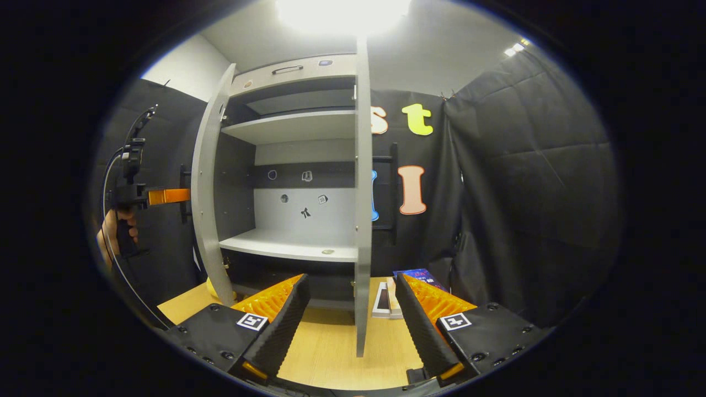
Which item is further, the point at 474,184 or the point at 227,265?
the point at 474,184

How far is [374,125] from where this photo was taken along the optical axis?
1.02 metres

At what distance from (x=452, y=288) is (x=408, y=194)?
785 mm

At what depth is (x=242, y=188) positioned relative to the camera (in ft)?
2.05

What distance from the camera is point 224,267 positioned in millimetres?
454

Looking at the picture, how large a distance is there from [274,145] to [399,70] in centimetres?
120.6

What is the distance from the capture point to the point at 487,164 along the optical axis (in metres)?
0.69

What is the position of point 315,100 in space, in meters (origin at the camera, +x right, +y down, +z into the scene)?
(-0.161, -0.471, 0.596)

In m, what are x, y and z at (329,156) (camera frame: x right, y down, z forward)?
(-0.105, -0.215, 0.709)

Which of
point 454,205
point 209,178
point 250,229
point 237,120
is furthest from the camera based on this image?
point 454,205

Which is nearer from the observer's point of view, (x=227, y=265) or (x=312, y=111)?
(x=227, y=265)

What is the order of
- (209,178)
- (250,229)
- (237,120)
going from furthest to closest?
1. (250,229)
2. (237,120)
3. (209,178)

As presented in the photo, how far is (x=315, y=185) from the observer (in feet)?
2.39

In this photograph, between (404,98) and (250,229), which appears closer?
(250,229)

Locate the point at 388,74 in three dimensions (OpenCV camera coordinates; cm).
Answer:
(25.8, -112.8, 102.3)

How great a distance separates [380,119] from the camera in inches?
40.02

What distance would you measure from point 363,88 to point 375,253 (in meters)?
1.03

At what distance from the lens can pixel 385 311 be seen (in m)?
0.56

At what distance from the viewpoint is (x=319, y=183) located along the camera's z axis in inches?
28.61

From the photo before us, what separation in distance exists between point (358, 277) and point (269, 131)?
23.58 inches

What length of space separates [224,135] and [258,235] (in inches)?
18.01

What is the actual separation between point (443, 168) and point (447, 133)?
0.944 feet

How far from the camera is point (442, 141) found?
101.7 centimetres
